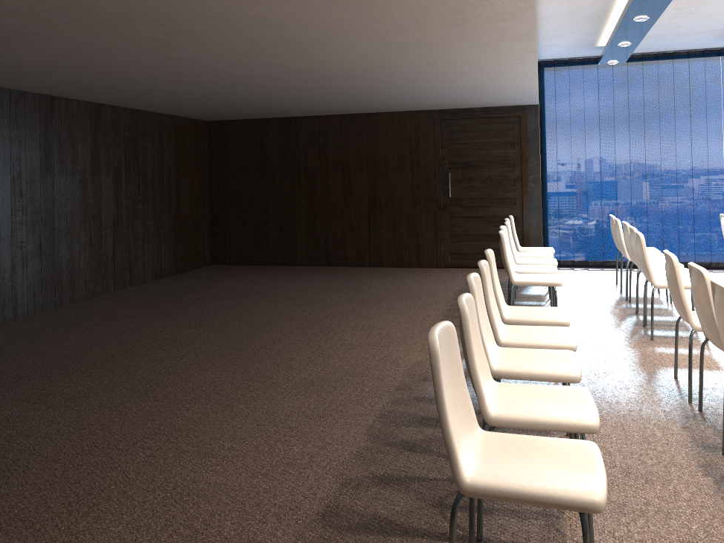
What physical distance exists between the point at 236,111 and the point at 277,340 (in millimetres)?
4824

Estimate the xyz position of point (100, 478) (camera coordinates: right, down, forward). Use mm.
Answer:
(-1260, 981, 3320)

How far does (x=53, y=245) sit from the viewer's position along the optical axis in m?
7.55

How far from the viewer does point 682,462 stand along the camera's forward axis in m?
3.37

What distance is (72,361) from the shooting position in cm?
537

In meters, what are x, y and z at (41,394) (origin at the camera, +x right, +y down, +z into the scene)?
(-2.17, 0.82, 4.58)

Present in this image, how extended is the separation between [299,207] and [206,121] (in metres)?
2.19

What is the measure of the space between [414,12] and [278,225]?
714 centimetres

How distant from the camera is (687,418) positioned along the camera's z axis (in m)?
3.93

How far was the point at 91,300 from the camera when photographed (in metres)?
8.06

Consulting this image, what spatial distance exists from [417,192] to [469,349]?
7.60 m

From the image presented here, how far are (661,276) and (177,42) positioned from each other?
15.2 ft

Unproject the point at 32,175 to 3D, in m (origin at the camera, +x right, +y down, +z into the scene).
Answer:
(-3.67, -1.06, 7.15)

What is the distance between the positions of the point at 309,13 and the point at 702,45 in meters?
7.15

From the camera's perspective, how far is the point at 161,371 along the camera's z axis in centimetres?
506

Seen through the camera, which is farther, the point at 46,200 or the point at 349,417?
the point at 46,200

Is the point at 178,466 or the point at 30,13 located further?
the point at 30,13

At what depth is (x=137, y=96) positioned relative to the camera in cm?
756

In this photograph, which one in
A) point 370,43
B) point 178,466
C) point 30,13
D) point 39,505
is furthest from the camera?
point 370,43

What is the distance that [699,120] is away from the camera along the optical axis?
30.0 feet

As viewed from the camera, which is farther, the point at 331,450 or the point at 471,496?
the point at 331,450

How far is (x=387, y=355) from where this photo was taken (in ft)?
17.6

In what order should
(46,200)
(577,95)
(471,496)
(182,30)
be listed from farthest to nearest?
(577,95) > (46,200) > (182,30) > (471,496)
